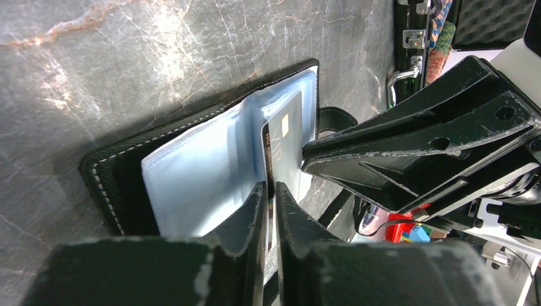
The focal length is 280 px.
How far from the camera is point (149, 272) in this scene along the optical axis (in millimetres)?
31

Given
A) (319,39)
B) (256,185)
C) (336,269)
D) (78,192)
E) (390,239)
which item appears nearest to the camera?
(336,269)

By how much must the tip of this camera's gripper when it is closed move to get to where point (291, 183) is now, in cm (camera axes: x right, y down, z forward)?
(1.2, 0.1, 2.8)

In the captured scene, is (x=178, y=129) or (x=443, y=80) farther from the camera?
(x=443, y=80)

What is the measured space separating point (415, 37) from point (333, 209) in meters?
0.22

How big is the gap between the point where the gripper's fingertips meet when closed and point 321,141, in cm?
5.1

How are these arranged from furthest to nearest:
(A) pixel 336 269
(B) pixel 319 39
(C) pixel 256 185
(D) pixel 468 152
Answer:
1. (B) pixel 319 39
2. (D) pixel 468 152
3. (C) pixel 256 185
4. (A) pixel 336 269

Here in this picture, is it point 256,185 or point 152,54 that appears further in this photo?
point 256,185

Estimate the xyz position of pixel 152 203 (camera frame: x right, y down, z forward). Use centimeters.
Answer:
(-4.3, 1.8, 9.8)

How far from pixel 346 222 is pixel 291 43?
30.0cm

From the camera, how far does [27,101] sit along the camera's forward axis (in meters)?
0.07

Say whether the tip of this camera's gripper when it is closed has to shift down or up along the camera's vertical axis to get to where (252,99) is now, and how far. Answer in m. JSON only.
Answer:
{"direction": "up", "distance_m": 0.045}

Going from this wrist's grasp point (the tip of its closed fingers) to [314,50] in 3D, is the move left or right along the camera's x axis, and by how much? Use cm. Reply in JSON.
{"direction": "right", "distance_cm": 2.9}

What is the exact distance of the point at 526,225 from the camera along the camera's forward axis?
0.24 m

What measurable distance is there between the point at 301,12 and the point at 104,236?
152mm

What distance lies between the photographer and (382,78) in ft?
1.15

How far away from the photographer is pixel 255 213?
0.325 feet

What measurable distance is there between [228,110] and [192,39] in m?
0.03

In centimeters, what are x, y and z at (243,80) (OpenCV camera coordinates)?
(-1.6, -3.7, 13.8)

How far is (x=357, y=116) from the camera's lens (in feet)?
1.02

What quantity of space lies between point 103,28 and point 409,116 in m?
0.16

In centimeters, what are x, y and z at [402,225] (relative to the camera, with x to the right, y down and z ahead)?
(36.5, 20.6, 79.0)

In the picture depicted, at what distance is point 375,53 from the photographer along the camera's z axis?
0.30 m

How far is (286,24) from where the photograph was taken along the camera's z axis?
15.5 cm

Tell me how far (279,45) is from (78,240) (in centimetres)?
12.8

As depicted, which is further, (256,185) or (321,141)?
(321,141)

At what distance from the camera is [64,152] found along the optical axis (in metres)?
0.08
